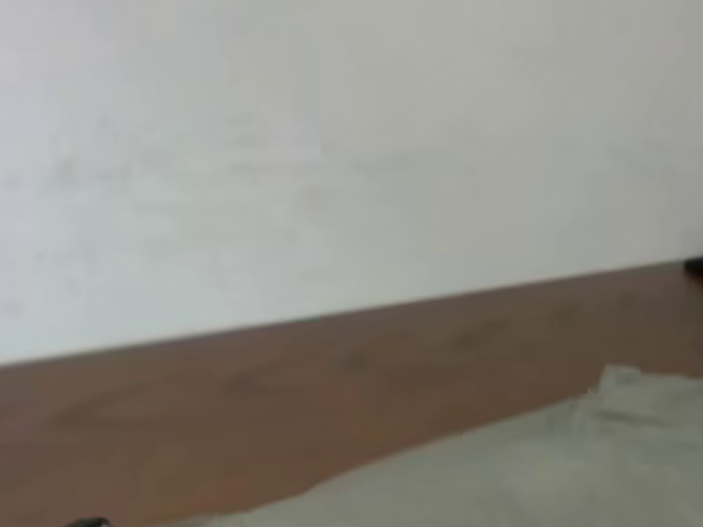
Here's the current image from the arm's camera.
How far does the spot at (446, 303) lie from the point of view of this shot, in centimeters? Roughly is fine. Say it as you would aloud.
Seventy-two centimetres
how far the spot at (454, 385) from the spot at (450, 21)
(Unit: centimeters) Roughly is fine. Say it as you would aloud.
Thirty-one centimetres
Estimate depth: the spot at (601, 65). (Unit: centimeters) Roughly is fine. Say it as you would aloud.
Seventy-one centimetres
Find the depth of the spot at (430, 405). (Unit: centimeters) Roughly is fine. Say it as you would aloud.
Fifty-four centimetres
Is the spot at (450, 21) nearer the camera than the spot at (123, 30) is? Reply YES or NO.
NO
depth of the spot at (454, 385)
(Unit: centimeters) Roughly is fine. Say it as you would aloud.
Fifty-six centimetres
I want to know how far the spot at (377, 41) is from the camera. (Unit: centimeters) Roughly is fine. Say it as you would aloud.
Sixty-one centimetres
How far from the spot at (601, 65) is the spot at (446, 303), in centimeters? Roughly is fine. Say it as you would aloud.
Twenty-nine centimetres
